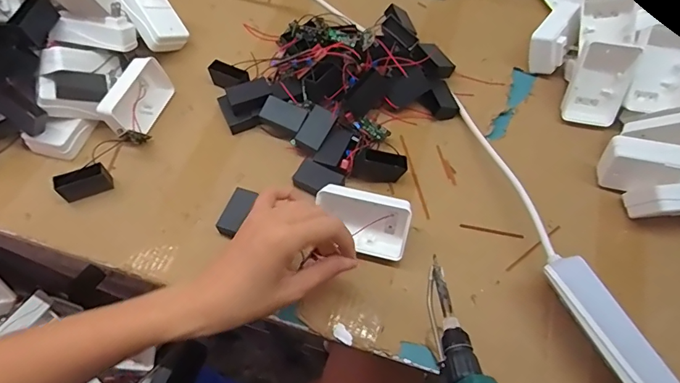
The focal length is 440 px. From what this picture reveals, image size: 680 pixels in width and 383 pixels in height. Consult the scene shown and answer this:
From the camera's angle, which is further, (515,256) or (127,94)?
(127,94)

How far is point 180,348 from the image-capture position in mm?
619

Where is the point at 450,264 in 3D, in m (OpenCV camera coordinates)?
(0.108, 0.071, 0.430)

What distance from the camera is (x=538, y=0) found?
0.634 m

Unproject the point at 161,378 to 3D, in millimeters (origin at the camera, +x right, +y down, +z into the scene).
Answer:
(-241, 253, 598)

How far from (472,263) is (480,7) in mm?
399

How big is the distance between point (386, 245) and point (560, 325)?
17.0 centimetres

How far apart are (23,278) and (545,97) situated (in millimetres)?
863

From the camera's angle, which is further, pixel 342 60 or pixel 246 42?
pixel 246 42

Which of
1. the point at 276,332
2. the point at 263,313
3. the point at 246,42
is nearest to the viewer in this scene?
the point at 263,313

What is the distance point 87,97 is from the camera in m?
0.484

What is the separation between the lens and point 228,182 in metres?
0.480

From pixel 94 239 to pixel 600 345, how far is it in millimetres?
474

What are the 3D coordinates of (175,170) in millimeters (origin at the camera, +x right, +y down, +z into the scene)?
(-183, -24, 491)

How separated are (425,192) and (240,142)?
21.9cm

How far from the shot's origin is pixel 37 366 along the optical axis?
12.62 inches

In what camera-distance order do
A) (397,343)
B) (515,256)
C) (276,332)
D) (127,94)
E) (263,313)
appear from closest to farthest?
(263,313)
(397,343)
(515,256)
(127,94)
(276,332)

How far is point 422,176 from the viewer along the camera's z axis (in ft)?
1.581

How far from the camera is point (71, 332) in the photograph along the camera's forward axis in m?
0.330

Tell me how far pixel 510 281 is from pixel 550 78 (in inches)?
11.05

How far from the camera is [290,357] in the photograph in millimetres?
1078

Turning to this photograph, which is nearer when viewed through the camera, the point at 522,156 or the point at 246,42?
the point at 522,156

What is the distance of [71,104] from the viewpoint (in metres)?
0.480
